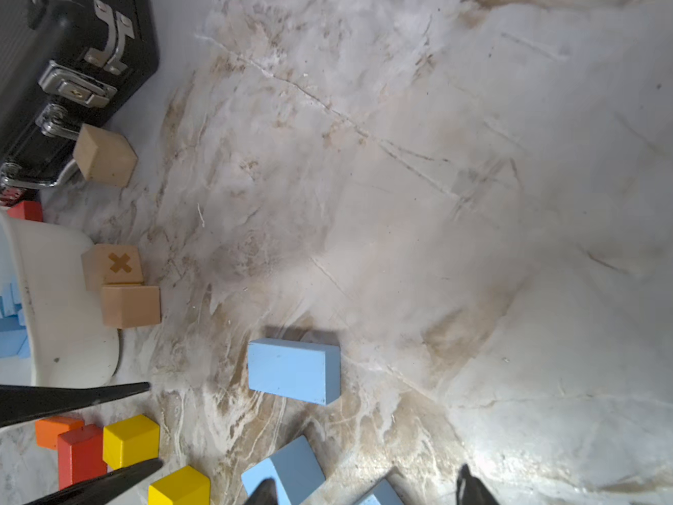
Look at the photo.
Does nudging the blue block at (294, 370) toward the right edge of the picture mean closing in on the yellow cube at (179, 497) sideways?
no
Suppose someone exchanges the positions of the yellow cube at (179, 497) and the blue block at (294, 370); where would the yellow cube at (179, 497) sit relative to the blue block at (294, 370) in the photo, left or right?
right
